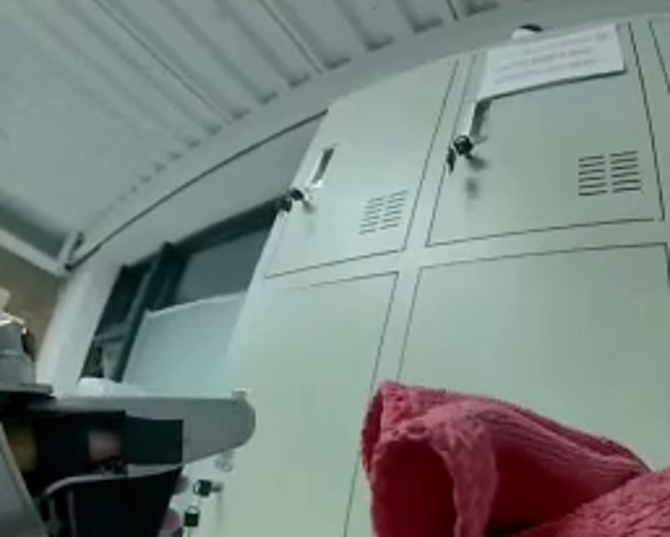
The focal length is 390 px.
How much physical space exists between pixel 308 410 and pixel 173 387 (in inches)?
98.54

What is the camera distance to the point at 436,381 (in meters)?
0.356

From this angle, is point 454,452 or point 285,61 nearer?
point 454,452

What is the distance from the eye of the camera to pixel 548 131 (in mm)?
450

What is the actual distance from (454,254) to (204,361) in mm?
2364

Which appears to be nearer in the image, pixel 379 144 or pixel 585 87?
pixel 585 87

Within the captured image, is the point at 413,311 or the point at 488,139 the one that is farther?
the point at 488,139

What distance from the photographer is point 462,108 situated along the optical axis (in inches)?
23.19

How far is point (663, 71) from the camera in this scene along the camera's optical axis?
1.302ft

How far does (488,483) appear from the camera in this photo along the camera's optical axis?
0.194 ft

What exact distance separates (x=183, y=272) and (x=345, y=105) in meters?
3.118

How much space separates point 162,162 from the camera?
10.537ft

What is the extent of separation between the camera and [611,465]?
2.69 inches

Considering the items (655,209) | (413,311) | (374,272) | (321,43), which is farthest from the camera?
(321,43)

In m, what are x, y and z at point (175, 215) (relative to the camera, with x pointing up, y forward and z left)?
(0.452, 3.452, 1.286)

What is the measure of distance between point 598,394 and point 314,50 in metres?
2.105

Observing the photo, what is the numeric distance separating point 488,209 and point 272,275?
0.351 metres

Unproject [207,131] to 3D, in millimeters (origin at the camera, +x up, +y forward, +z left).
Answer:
(888, 2767, 846)

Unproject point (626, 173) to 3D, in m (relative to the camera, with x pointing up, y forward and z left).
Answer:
(0.119, 0.346, -0.289)

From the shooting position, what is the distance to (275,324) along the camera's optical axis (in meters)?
0.578

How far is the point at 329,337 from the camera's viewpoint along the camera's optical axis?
0.488 m

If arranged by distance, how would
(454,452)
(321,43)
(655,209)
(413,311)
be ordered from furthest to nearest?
(321,43), (413,311), (655,209), (454,452)

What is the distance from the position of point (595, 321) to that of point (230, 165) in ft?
8.957
